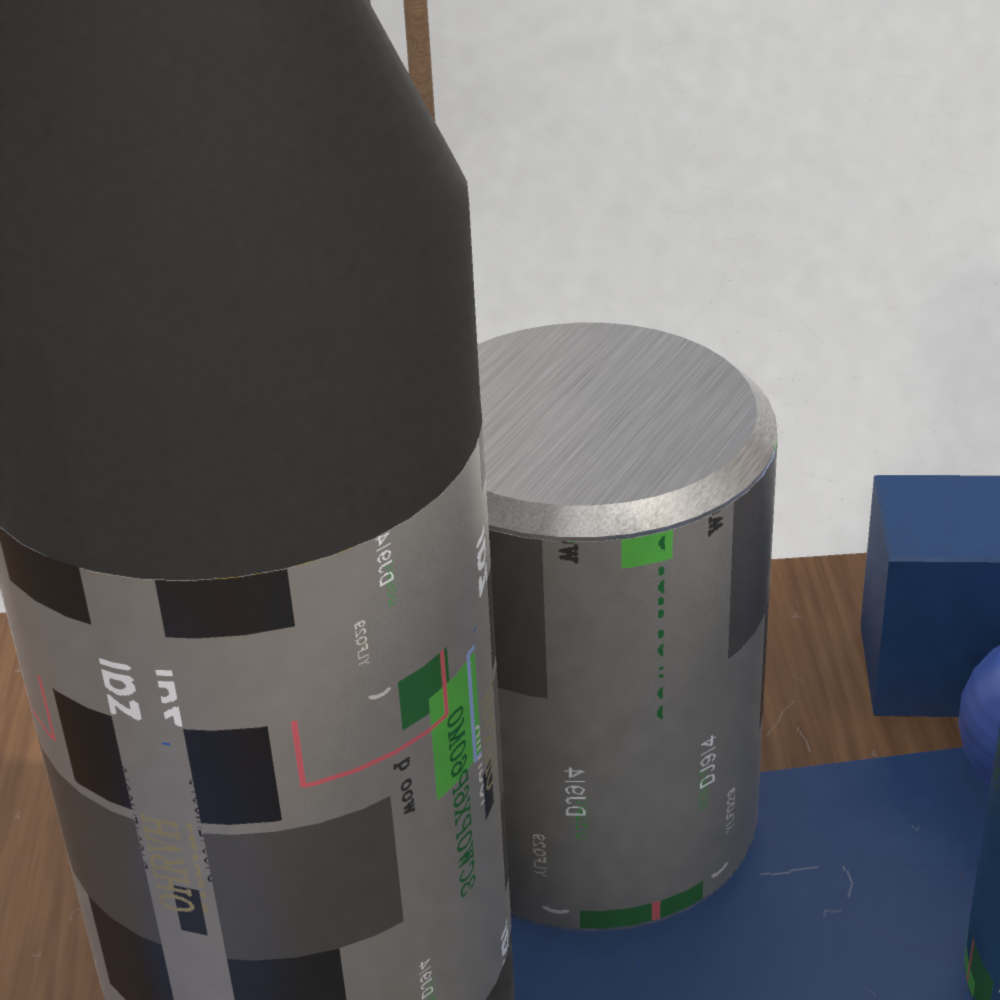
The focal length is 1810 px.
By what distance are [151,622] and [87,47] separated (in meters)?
0.077

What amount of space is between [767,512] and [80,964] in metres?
0.174

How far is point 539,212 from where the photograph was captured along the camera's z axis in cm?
211.3

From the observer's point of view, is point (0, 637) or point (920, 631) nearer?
point (920, 631)

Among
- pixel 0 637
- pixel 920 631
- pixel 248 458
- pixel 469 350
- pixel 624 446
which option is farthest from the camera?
pixel 0 637

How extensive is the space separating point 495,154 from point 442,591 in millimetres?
2036

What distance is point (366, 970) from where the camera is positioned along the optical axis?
0.291 m

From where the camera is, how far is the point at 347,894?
280 mm

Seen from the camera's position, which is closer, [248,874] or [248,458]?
[248,458]

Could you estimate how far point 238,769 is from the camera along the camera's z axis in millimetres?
262

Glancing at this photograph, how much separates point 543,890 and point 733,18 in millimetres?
2379

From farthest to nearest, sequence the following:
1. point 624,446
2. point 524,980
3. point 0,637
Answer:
point 0,637 → point 524,980 → point 624,446

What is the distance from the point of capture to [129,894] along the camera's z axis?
28.5 centimetres

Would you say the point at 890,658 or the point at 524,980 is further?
the point at 890,658

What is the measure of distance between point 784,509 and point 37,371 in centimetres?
141.3

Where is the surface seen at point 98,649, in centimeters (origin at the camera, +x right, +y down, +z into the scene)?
(-5.6, 2.1, 25.3)

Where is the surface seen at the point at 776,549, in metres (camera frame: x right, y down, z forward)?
(0.237, 0.043, 1.558)

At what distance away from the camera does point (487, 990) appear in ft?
1.051

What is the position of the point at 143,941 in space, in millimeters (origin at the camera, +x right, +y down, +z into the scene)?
(-57, 71, 290)

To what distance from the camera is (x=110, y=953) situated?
0.991 ft

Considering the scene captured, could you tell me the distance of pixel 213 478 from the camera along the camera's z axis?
0.233 meters

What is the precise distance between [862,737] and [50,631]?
23.2 centimetres

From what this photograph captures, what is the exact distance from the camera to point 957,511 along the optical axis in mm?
422
